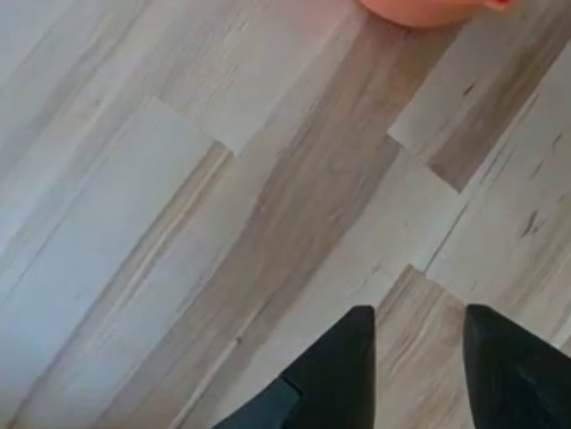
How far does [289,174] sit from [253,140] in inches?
0.83

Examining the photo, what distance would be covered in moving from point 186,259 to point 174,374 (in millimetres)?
49

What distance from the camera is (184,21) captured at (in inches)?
9.60

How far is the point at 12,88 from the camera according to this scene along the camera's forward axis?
242mm

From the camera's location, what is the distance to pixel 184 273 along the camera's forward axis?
0.803ft

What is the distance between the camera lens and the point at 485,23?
249mm

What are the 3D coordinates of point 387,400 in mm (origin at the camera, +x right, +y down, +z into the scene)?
(47, 85, 249)

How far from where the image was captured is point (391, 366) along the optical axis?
9.81 inches

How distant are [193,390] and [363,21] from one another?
0.579 ft

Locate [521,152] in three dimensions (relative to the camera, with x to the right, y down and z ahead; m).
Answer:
(0.111, -0.030, 0.251)

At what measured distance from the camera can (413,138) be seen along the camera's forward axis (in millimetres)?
248

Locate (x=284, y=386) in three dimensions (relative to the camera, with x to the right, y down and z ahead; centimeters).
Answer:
(0.0, 2.2, 7.2)

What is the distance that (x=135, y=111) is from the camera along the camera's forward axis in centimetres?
24.4

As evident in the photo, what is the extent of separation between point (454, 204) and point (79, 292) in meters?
0.165

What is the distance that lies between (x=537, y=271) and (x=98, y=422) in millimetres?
206

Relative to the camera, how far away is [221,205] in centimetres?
24.5

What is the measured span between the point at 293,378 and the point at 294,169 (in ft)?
0.580

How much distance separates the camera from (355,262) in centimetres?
24.8
